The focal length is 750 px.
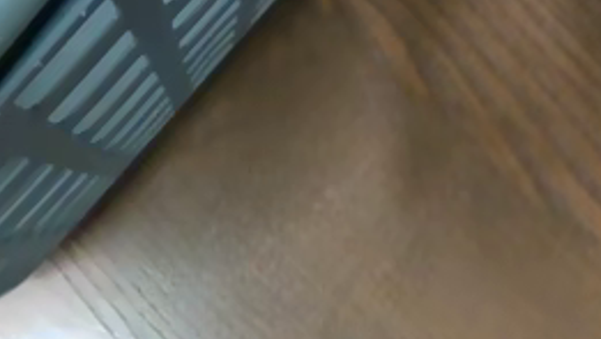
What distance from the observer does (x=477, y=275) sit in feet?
1.144

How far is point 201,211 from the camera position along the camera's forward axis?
13.68 inches

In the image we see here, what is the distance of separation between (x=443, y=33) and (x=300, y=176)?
3.77 inches

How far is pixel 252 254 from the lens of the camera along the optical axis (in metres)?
0.346

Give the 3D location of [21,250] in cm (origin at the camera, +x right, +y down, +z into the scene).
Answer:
(-9.5, 2.8, 25.1)

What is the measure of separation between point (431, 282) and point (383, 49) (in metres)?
0.112

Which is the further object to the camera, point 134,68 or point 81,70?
point 134,68

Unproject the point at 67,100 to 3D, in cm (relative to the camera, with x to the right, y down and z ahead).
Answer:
(-5.1, -1.5, 16.3)

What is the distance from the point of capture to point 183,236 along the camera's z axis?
346 mm

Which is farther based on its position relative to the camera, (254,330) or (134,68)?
(254,330)

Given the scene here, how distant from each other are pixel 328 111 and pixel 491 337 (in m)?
0.130

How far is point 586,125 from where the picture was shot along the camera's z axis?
0.358 metres

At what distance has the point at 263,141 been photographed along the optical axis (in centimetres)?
35.2

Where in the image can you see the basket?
[10, 91]

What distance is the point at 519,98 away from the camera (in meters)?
0.359

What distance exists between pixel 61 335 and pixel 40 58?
23.7cm

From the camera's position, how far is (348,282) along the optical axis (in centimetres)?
34.6

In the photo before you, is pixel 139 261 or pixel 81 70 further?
pixel 139 261
